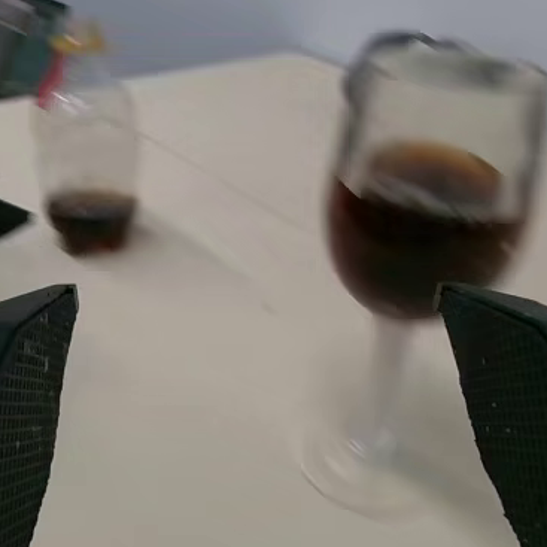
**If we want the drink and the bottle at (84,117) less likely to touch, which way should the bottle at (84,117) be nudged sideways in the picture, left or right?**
left

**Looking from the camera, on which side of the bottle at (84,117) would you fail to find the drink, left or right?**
left

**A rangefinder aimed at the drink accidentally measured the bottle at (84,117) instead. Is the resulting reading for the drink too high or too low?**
too high

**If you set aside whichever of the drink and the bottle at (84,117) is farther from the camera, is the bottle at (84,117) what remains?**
no

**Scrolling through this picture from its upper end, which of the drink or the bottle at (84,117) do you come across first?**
the bottle

